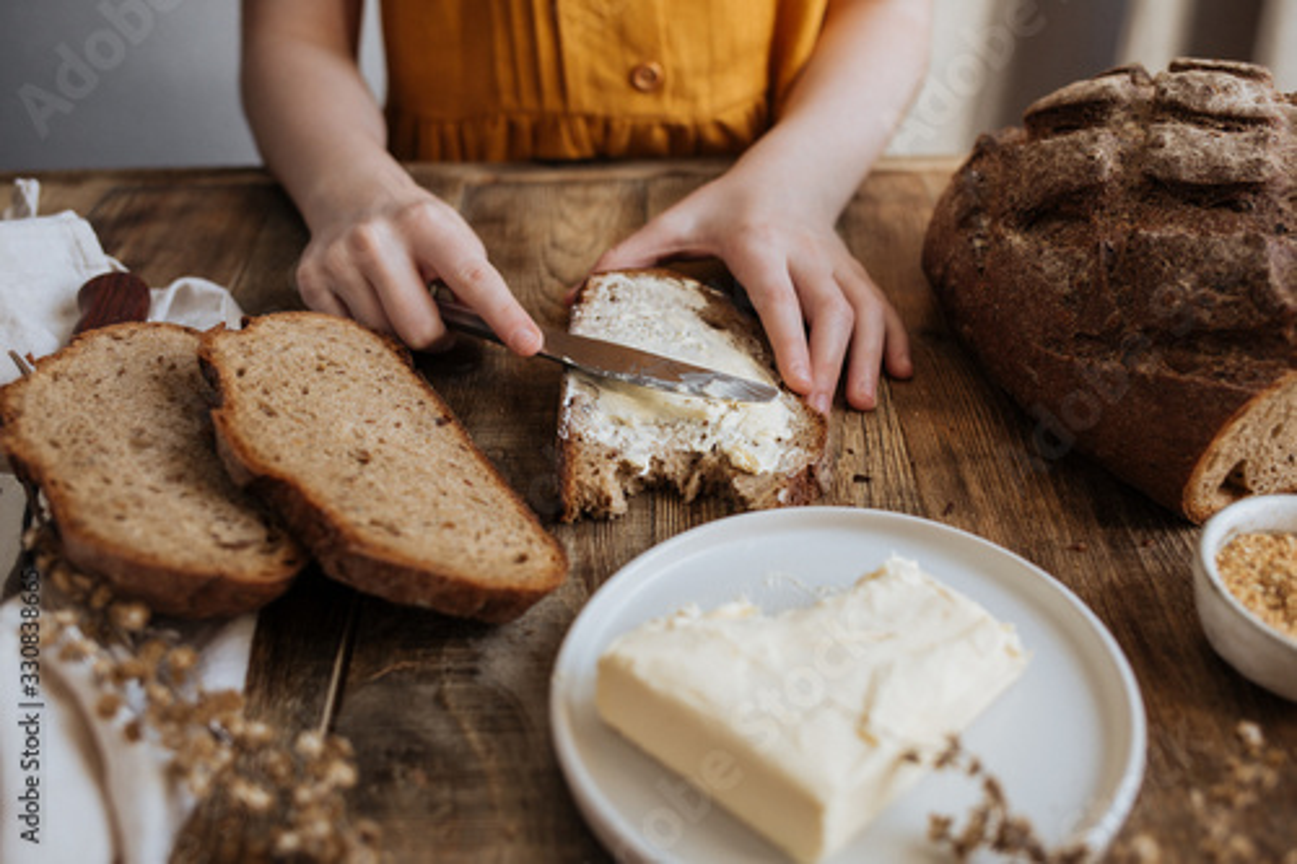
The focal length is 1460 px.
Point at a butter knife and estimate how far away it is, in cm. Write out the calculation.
Position in the image: (616, 359)
Endpoints: (437, 307), (776, 395)
Span in the image = √((776 − 437)² + (395 − 307)²) = 350 px
Real span ≈ 13.9 cm
Depth = focal length × real span / span in the image = 1460 × 13.9 / 350 = 58.0 cm
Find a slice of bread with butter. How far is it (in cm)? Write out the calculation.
Position in the image: (680, 424)
Endpoints: (571, 330), (818, 494)
Span in the image = √((818 − 571)² + (494 − 330)²) = 296 px
Real span ≈ 11.4 cm
Depth = focal length × real span / span in the image = 1460 × 11.4 / 296 = 56.2 cm
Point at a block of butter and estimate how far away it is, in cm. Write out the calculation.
Position in the image: (808, 699)
Endpoints: (610, 725), (1025, 662)
Span in the image = √((1025 − 610)² + (725 − 662)²) = 420 px
Real span ≈ 12.2 cm
Depth = focal length × real span / span in the image = 1460 × 12.2 / 420 = 42.4 cm
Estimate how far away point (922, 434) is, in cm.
59.9
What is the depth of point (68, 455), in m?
0.501
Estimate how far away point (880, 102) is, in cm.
76.7
